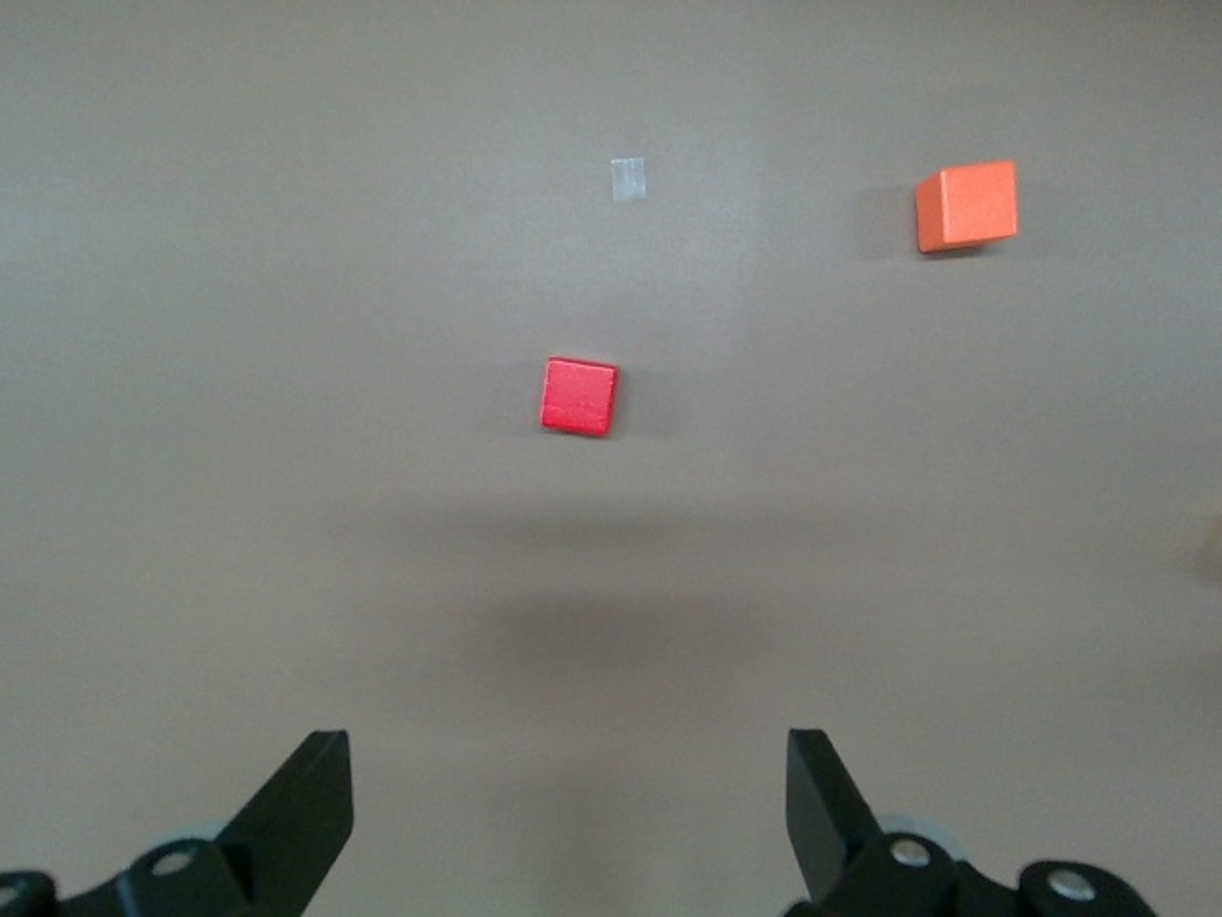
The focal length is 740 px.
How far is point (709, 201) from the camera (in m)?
0.541
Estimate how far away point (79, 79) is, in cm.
53.8
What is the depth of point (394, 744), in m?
0.618
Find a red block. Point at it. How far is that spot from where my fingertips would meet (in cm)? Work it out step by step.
Where the fingertips would meet: at (570, 746), depth ~ 16.4 cm
Red block: at (579, 386), depth ~ 52.2 cm
Ahead = object depth - fingertip depth = 52.2 - 16.4 = 35.8 cm
Right of the fingertips ~ -1.6 cm
Down from the fingertips ~ -11.8 cm
Total distance = sqrt(ahead**2 + right**2 + down**2) = sqrt(35.8**2 + (-1.6)**2 + (-11.8)**2) = 37.7 cm
